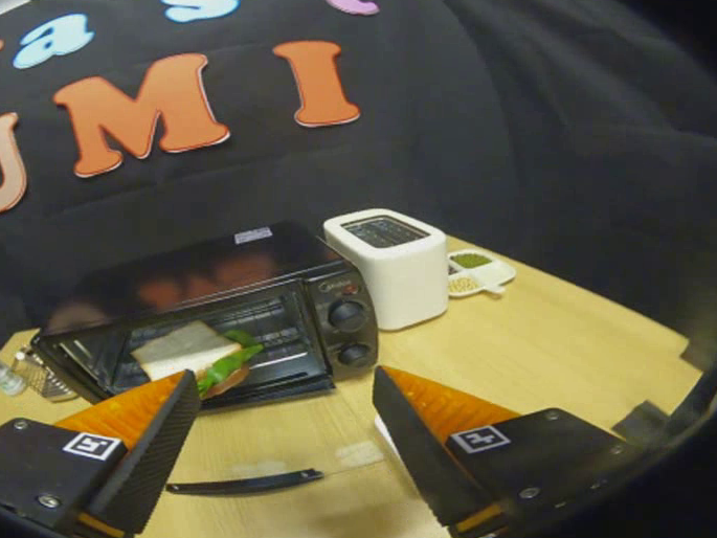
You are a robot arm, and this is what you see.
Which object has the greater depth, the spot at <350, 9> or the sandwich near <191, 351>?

The spot at <350, 9>

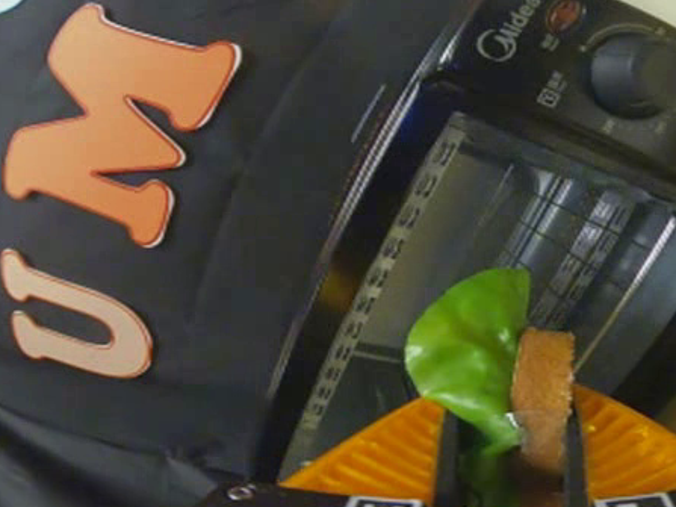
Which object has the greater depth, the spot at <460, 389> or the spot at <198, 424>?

The spot at <198, 424>

